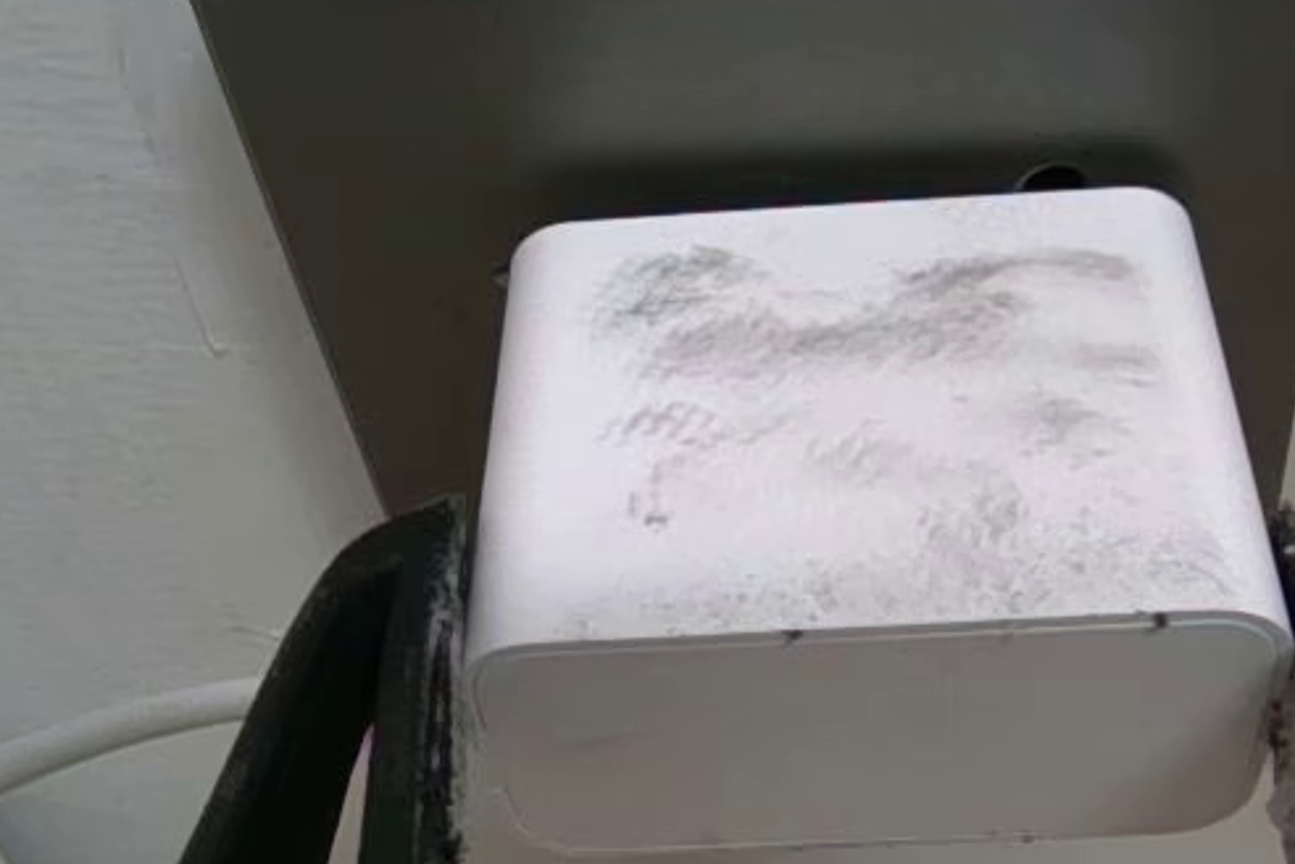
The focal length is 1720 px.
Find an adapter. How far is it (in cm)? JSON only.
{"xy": [872, 512], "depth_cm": 12.0}
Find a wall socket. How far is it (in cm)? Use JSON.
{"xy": [785, 40], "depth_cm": 12.8}
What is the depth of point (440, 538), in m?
0.125
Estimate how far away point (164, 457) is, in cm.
17.5
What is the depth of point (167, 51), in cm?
14.0
